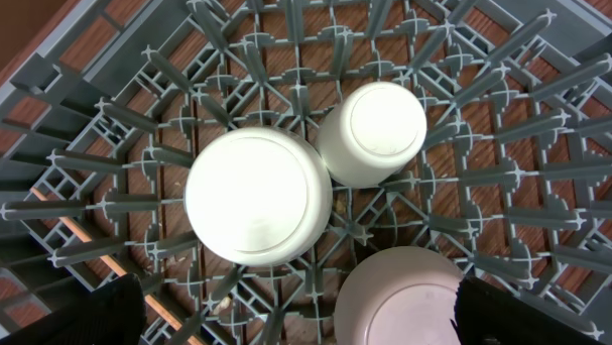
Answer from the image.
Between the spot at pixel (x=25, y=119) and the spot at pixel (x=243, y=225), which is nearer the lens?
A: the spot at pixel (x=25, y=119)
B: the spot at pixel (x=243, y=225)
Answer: B
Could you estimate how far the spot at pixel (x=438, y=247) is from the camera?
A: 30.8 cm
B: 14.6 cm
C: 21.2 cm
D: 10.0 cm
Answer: A
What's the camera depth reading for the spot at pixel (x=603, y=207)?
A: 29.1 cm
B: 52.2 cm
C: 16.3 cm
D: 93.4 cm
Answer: A
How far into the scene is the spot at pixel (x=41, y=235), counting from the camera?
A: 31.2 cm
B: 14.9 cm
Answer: A
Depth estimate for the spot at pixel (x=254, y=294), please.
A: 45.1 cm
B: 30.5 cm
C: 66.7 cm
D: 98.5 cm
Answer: B
